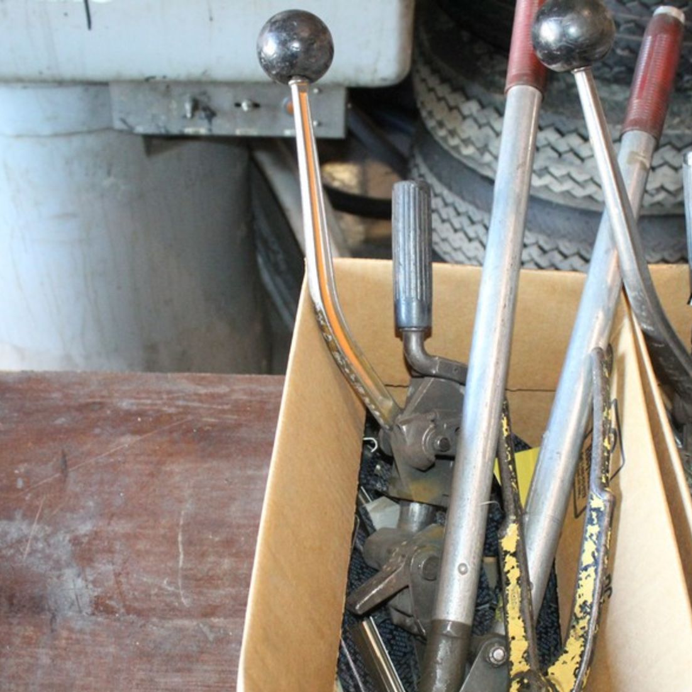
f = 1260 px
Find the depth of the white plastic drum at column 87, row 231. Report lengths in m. 1.611
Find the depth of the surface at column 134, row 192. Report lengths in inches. 63.6
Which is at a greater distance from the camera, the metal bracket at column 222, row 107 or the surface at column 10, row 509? metal bracket at column 222, row 107
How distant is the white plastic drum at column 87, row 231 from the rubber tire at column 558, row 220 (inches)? 24.0
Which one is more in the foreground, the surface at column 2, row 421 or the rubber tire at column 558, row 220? surface at column 2, row 421
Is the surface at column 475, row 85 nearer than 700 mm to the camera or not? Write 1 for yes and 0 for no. 0
